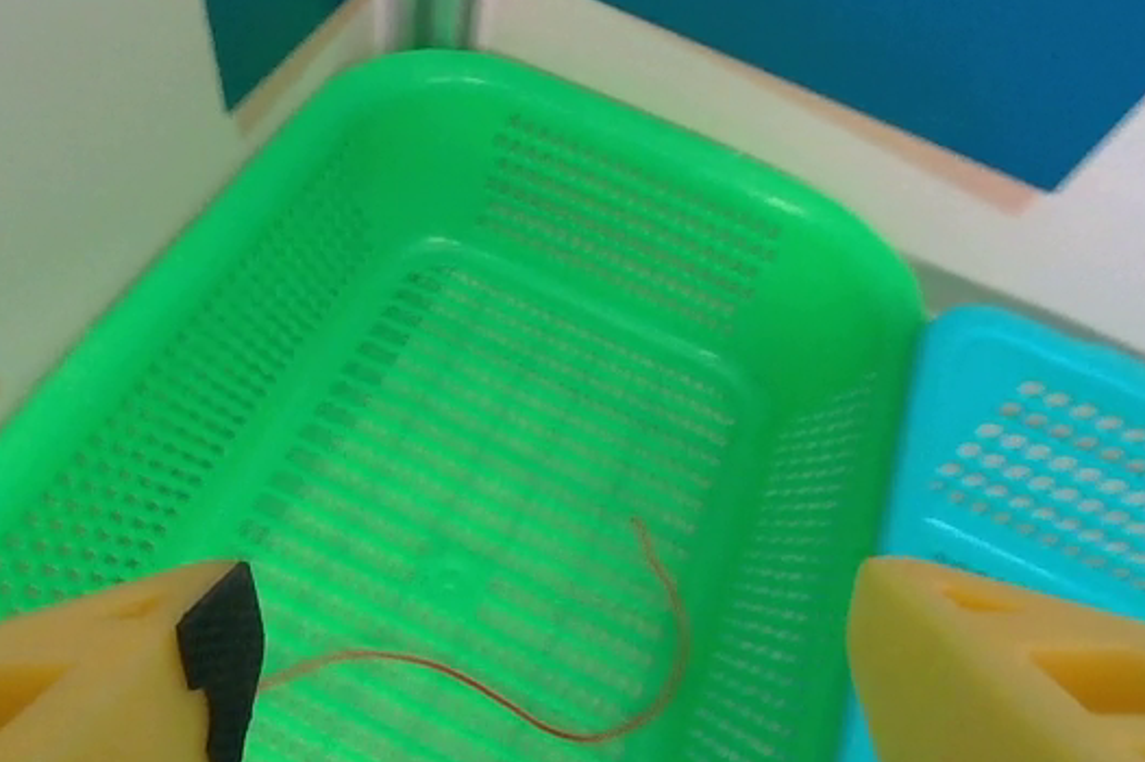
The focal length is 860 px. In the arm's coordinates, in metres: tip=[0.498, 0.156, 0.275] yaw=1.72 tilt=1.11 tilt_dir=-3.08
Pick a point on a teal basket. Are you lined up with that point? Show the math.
Teal basket: at (1067, 471)
Where the gripper would land if lowered straight down: below the picture
Gap right in the picture ≈ 0.248 m
Gap up in the picture ≈ 0.121 m
Picture right, in the arm's axes = (cos(yaw), sin(yaw)) = (cos(1.72), sin(1.72)) = (-0.149, 0.989)
Picture up, in the arm's axes = (-sin(yaw), cos(yaw)) = (-0.989, -0.149)
Move = gap right × picture right + gap up × picture up = 0.248 × (-0.149, 0.989) + 0.121 × (-0.989, -0.149) = (-0.157, 0.227) m
Goal = tip + move = (0.498, 0.156) + (-0.157, 0.227) = (0.341, 0.383) m
Distance to move = √((-0.157)² + 0.227²) = 0.276 m
Lined up (within 0.02 m)? 0.276 ≥ 0.02, so no
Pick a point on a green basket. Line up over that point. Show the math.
Green basket: at (490, 318)
Where the gripper would land if lowered straight down: below the picture
Gap right in the picture ≈ 0.015 m
Gap up in the picture ≈ 0.206 m
Picture right, in the arm's axes = (cos(yaw), sin(yaw)) = (cos(1.72), sin(1.72)) = (-0.149, 0.989)
Picture up, in the arm's axes = (-sin(yaw), cos(yaw)) = (-0.989, -0.149)
Move = gap right × picture right + gap up × picture up = 0.015 × (-0.149, 0.989) + 0.206 × (-0.989, -0.149) = (-0.206, -0.016) m
Goal = tip + move = (0.498, 0.156) + (-0.206, -0.016) = (0.292, 0.140) m
Distance to move = √((-0.206)² + (-0.016)²) = 0.207 m
Lined up before moving (within 0.02 m)? 0.207 ≥ 0.02, so no
